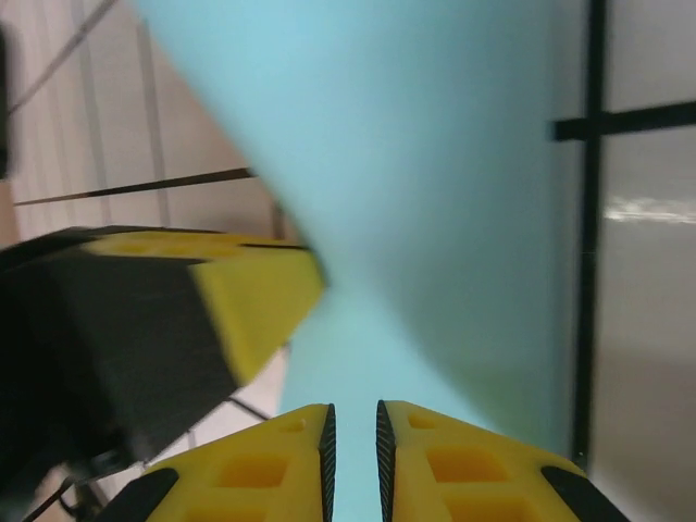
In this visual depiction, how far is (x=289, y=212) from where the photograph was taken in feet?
0.480

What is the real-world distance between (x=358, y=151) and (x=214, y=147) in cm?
8.2

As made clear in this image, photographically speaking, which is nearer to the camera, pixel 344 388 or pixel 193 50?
pixel 344 388

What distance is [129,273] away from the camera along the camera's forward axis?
10.2 cm

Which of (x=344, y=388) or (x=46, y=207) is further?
(x=46, y=207)

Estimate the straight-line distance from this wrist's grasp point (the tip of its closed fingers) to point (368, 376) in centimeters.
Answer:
3.8

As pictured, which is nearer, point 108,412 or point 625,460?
point 625,460

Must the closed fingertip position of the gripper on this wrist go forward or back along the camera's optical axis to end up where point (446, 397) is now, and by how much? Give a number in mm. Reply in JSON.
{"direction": "forward", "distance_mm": 18}

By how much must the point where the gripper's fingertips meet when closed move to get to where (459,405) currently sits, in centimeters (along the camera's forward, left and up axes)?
(1.5, -2.6, -0.1)

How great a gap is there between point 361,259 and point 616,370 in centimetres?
6.8

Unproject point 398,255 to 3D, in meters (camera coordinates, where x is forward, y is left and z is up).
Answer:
(0.115, -0.014, 0.003)

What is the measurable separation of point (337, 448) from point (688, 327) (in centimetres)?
10.9

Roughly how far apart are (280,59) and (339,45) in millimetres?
28

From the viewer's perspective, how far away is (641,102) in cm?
7.2

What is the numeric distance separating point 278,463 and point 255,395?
0.121m

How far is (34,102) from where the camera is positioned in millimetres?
405

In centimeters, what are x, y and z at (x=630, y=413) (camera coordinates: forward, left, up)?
(8.1, -5.4, -2.8)

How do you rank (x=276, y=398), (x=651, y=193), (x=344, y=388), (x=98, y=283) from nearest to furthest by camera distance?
1. (x=651, y=193)
2. (x=98, y=283)
3. (x=344, y=388)
4. (x=276, y=398)

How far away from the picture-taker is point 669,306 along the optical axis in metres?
0.074

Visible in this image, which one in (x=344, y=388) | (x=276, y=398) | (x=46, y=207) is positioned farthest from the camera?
(x=46, y=207)

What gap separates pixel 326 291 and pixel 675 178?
9.5 centimetres

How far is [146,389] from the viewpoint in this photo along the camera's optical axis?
10.8cm

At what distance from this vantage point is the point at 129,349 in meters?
0.105

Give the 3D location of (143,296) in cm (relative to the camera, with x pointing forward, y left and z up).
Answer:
(10.3, 4.9, -0.7)

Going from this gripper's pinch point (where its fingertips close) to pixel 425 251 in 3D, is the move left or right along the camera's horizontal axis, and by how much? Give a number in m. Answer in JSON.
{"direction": "right", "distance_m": 0.018}

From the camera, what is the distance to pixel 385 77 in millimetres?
109

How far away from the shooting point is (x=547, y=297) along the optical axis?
0.291 ft
